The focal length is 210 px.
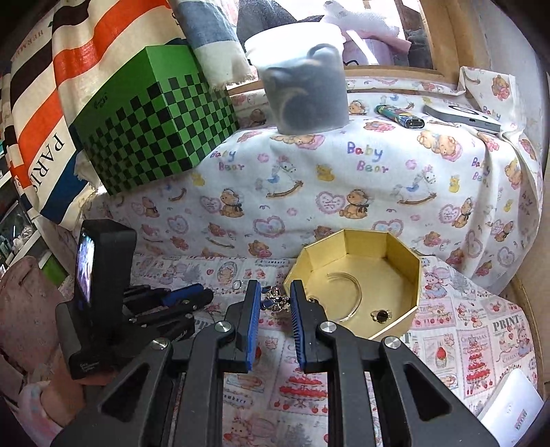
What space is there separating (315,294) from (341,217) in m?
0.08

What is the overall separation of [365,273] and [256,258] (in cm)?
13.8

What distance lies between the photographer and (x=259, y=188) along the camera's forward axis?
0.685ft

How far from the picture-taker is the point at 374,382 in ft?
0.20

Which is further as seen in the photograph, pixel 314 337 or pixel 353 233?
pixel 353 233

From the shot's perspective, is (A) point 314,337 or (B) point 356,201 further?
(B) point 356,201

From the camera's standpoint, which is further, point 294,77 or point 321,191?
point 321,191

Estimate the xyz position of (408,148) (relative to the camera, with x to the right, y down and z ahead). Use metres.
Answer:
(0.111, -0.069, 0.140)

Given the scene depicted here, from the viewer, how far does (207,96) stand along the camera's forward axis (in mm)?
194

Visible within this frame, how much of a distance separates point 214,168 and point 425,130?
0.21 metres

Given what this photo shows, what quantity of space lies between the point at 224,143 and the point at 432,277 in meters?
0.28

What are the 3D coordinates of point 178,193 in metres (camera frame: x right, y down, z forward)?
(-0.116, -0.047, 0.232)

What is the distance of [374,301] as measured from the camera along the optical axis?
0.18m

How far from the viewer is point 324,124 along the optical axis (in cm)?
16.9

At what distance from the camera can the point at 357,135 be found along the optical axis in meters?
0.15

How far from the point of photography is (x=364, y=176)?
0.17 m

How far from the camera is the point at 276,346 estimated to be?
17.5cm

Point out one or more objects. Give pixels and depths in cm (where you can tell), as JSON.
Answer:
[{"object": "grey tub", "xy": [306, 86], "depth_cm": 14.7}, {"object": "dark-stone ring", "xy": [381, 315]}, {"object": "lighter", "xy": [399, 115], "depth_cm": 15.5}, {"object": "green-and-black checkered box", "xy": [155, 120], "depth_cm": 15.0}, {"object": "clear bangle", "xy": [354, 292]}]
